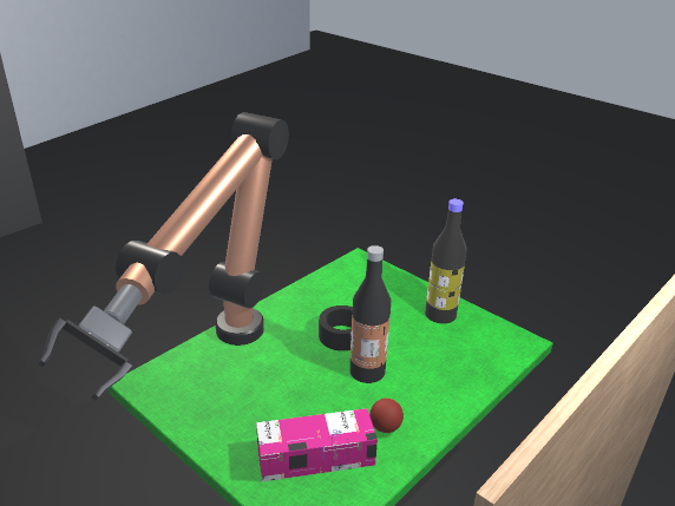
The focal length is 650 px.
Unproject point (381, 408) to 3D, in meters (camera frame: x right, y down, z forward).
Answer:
(0.082, 0.289, 1.195)

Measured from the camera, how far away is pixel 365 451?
1.132 metres

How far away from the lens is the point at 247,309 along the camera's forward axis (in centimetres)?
141.8

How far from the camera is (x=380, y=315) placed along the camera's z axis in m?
1.254

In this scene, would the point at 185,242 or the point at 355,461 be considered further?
the point at 185,242

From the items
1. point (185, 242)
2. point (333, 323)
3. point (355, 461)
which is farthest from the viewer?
point (333, 323)

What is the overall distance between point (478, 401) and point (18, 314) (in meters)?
2.101

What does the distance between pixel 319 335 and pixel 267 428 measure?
352mm

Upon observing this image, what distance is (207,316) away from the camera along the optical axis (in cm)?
268.6

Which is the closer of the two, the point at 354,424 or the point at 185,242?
the point at 354,424

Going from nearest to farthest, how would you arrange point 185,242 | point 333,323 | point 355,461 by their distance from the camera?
point 355,461 < point 185,242 < point 333,323

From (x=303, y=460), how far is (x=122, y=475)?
111.1 centimetres

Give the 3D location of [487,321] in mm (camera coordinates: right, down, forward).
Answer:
(358, 163, 1533)

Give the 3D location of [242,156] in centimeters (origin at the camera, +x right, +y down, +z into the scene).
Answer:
(-18.8, -19.2, 129.0)

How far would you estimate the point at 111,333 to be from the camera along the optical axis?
3.537ft

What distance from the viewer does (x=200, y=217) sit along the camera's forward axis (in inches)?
48.79

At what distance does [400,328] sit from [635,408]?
55.3 cm

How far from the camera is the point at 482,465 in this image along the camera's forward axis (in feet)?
6.735

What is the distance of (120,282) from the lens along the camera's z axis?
3.792ft

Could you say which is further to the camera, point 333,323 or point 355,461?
point 333,323

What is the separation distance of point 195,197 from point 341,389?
48.4 cm

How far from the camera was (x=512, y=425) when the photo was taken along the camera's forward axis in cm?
220.5

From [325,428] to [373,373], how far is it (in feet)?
0.722
